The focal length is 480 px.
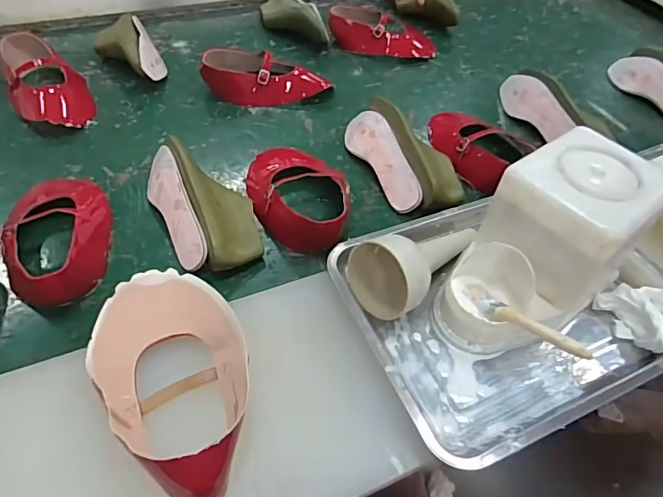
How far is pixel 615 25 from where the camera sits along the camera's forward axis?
4.196ft

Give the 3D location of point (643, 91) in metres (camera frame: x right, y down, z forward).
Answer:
(0.681, -0.344, 1.029)

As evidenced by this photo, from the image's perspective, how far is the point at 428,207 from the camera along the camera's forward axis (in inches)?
28.40

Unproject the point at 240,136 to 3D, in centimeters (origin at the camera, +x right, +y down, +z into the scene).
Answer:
(-16.1, -20.0, 84.1)

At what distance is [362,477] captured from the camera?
43.8 cm

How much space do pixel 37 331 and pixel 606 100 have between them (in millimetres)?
1190

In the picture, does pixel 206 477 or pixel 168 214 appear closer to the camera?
pixel 206 477

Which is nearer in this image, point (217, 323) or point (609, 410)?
point (217, 323)

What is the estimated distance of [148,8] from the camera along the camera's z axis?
1.096 metres

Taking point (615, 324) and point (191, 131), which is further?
point (191, 131)

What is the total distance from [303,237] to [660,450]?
119.0 cm

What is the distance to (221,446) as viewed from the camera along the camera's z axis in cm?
39.7

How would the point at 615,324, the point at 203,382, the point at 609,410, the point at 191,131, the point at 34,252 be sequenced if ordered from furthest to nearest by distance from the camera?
the point at 609,410, the point at 191,131, the point at 34,252, the point at 615,324, the point at 203,382

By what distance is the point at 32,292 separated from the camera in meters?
0.564

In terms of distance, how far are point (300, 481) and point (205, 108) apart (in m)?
0.699

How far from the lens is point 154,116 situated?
86.9cm

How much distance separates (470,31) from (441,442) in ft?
3.522

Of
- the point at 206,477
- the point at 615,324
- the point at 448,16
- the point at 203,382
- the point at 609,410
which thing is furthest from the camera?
the point at 609,410

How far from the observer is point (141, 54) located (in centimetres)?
88.4

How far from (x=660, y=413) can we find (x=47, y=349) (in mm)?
1407

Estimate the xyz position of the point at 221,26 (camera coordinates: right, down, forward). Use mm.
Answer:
(-271, -545, 1160)

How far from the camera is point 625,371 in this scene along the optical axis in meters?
0.527

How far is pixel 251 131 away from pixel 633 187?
0.603 metres
